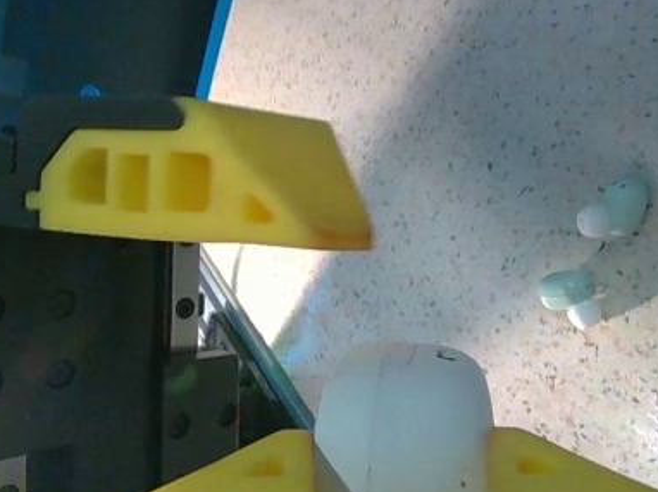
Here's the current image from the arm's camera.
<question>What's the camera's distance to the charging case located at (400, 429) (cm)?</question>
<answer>8.7 cm.</answer>
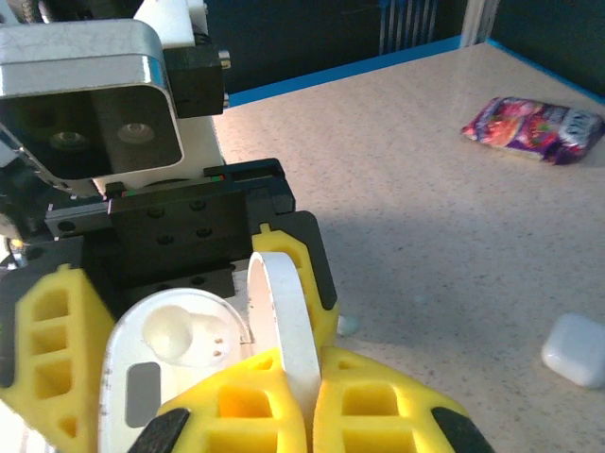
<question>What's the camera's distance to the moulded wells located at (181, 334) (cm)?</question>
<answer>10.6 cm.</answer>
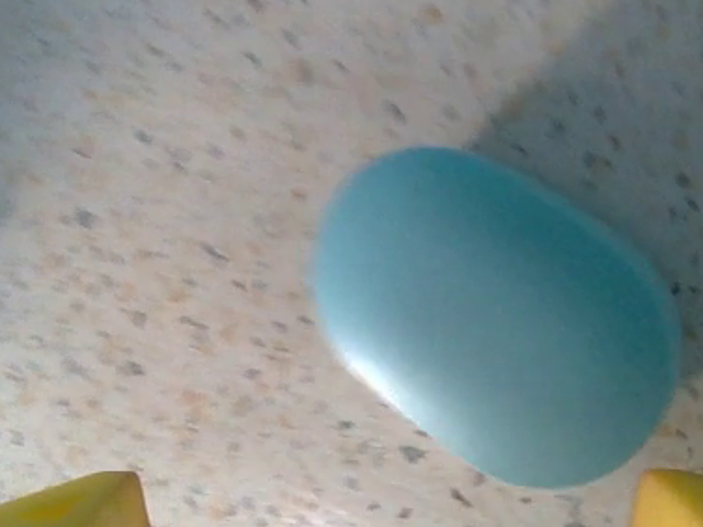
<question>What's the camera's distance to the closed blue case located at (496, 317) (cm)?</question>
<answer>10.4 cm.</answer>
